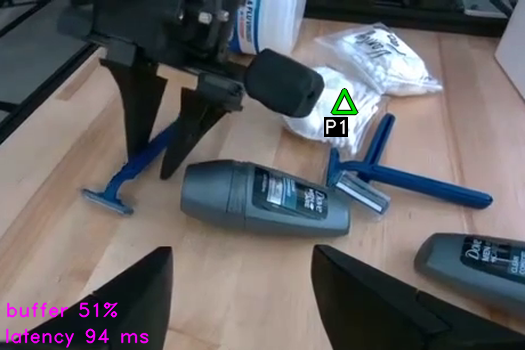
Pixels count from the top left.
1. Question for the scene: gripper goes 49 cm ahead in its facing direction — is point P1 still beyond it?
No
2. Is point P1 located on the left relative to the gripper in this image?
No
